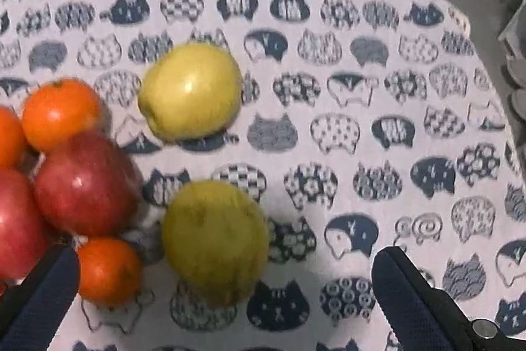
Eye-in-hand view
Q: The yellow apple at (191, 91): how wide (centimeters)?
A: 7.8 cm
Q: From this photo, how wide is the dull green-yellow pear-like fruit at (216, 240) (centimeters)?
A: 6.6 cm
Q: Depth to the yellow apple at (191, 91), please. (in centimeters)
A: 24.7 cm
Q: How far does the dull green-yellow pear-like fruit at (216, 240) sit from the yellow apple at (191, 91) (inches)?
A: 4.1 in
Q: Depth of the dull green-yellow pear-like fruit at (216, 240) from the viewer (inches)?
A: 7.6 in
